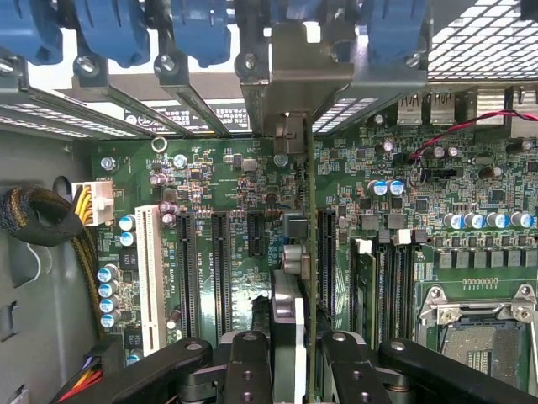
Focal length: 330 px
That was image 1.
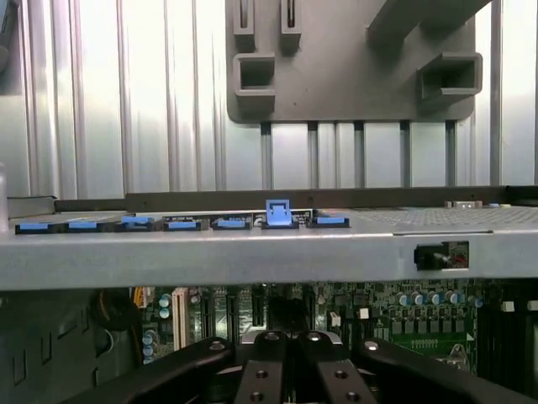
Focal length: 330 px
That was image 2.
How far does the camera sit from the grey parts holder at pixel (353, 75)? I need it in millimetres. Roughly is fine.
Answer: 274 millimeters
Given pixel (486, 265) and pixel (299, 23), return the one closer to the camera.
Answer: Pixel (486, 265)
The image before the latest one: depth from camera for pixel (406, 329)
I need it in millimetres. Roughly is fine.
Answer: 199 millimeters
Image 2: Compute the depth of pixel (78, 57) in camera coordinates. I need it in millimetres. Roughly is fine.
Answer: 273 millimeters
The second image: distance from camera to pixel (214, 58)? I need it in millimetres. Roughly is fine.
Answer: 277 millimeters
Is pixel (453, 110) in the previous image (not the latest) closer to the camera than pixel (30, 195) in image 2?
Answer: Yes
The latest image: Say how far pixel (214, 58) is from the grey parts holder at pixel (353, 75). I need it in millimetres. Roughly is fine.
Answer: 118 millimeters
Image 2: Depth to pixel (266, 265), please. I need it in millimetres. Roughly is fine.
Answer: 114 millimeters
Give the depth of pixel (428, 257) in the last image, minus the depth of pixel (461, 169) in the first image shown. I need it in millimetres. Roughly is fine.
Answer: -75 millimeters
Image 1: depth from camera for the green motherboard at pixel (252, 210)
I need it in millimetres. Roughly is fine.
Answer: 192 millimeters
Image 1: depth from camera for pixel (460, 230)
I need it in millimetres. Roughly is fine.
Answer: 197 millimeters
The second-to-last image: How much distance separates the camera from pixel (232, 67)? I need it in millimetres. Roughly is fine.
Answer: 85 millimeters
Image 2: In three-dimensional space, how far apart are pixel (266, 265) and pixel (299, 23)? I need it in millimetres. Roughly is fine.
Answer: 208 millimeters
